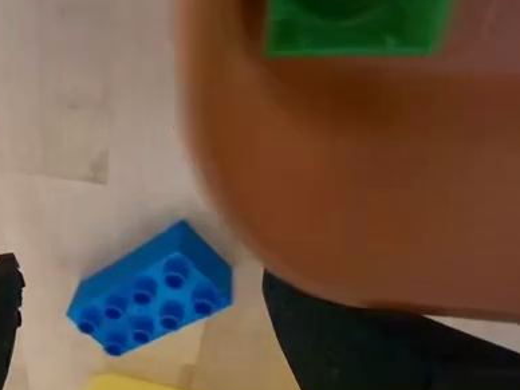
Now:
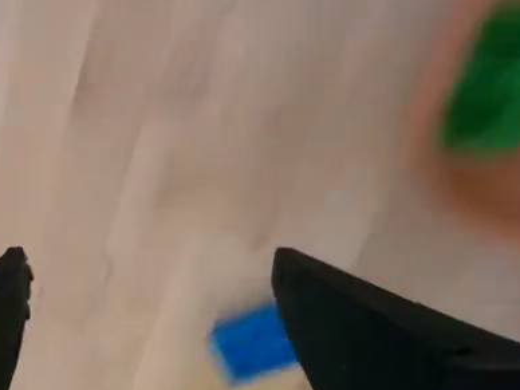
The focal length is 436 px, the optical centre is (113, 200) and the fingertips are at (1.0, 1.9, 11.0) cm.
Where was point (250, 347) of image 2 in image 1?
[124, 308]
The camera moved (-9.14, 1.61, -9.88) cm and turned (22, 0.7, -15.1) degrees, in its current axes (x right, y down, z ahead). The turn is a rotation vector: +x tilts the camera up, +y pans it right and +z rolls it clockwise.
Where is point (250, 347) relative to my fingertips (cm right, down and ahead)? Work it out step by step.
In image 1: (124, 308)
Lens distortion: small
Corrected for the turn = (124, 308) rotated by (-22, -0.7, 15.1) degrees = (61, 512)
Disparity in x = 61 - 250 = -189 px
Pixels from centre = 61 - 113 = -52 px
Depth = (focal length × move right - pixels from centre × move ahead) / disparity = (436 × (-9.14) - (-52) × (-9.88)) / (-189) = (-3985.04 - 513.76) / (-189) = -4498.8 / (-189) = 23.8 cm
Right of the camera = (x - centre x) × depth / focal length = (250 - 113) × 23.8 / 436 = 7.5 cm
Down from the camera = (y - centre y) × depth / focal length = (347 - 200) × 23.8 / 436 = 8.0 cm
From the fingertips = (right, down, depth) - fingertips = (7.5, 8.0, 23.8) - (1.0, 1.9, 11.0) = (6.5, 6.1, 12.8) cm
Would the fingertips close on that exact spot? no
